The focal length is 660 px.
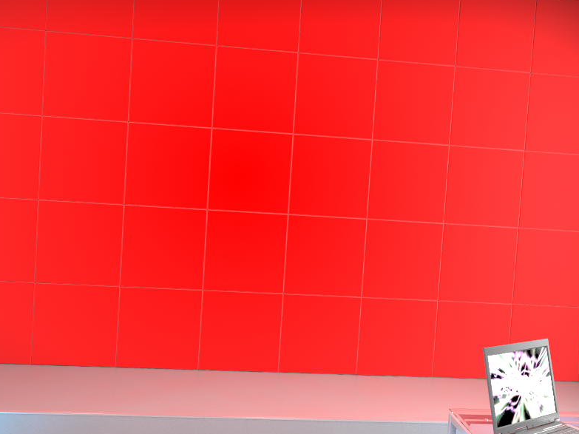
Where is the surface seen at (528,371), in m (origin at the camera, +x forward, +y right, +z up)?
(2.14, 0.79, -0.51)

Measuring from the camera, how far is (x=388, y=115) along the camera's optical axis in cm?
410

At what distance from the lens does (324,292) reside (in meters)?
4.13

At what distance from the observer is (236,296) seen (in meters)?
4.09

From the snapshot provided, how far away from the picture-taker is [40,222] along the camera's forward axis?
3.98 m

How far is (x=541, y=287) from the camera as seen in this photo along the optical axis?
4.24 m

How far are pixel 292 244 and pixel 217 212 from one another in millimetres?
507

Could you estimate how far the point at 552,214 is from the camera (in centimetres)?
422

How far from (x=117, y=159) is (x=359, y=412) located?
204 cm

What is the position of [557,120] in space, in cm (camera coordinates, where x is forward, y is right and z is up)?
(419, 173, 63)

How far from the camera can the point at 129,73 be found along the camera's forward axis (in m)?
3.96

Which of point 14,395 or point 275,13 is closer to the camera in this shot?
point 14,395

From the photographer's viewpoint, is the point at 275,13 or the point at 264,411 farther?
the point at 275,13

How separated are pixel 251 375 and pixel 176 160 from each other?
1.39m

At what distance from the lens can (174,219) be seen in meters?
4.04

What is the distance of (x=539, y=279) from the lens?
4239 mm

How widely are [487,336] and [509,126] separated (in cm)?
137

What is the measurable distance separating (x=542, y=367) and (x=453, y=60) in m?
2.45

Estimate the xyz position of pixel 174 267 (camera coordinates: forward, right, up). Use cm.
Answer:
(405, -71, -31)

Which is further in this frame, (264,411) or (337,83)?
(337,83)

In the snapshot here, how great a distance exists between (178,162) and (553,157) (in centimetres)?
239
